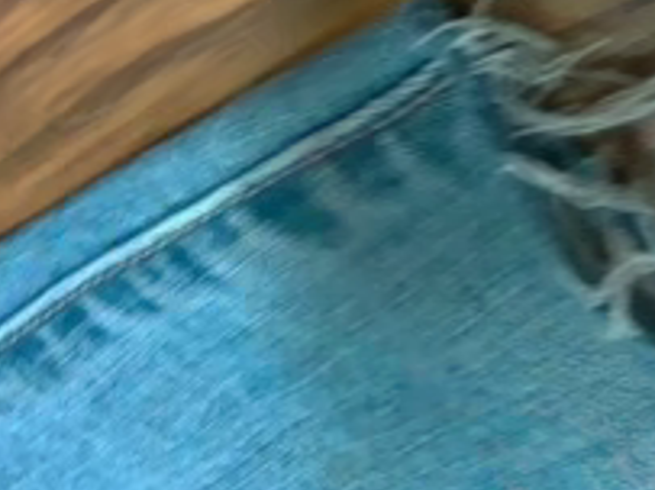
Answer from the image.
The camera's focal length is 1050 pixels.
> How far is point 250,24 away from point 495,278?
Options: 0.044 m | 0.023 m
0.044 m
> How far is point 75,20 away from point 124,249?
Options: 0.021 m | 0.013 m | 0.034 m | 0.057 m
0.034 m
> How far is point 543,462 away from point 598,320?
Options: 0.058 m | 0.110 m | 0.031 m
0.031 m
